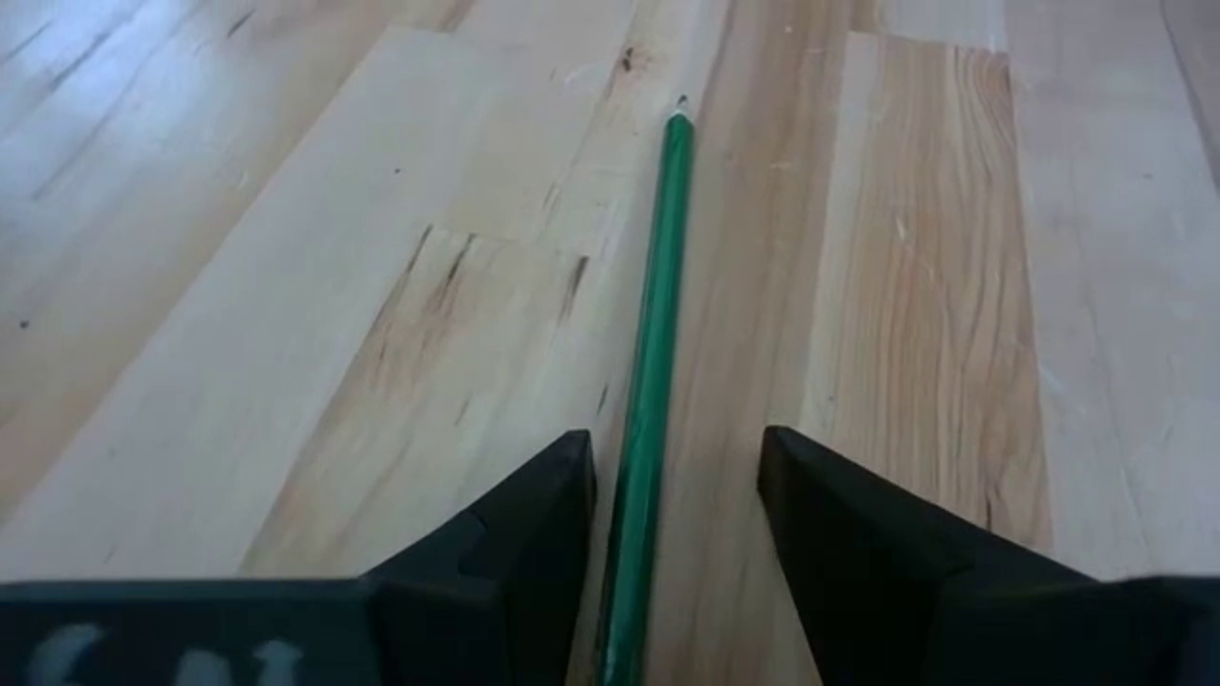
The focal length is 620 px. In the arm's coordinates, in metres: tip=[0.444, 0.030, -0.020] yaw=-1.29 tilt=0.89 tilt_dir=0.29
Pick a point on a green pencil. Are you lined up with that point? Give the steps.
Green pencil: pixel (650, 363)
Spot straight below the gripper: (673, 455)
Gap right in the image: about -0.004 m
Gap up in the image: about 0.013 m
Image right, in the arm's axes = (cos(yaw), sin(yaw)) = (cos(-1.29), sin(-1.29)) = (0.277, -0.961)
Image up, in the arm's axes = (-sin(yaw), cos(yaw)) = (0.961, 0.277)
Move = gap right * image right + gap up * image up = -0.004 * (0.277, -0.961) + 0.013 * (0.961, 0.277) = (0.011, 0.007) m
New position = tip + move = (0.444, 0.030) + (0.011, 0.007) = (0.455, 0.037) m
Length of the move = sqrt(0.011^2 + 0.007^2) = 0.013 m
Lined up (within 0.02 m)? 0.013 < 0.02, so yes
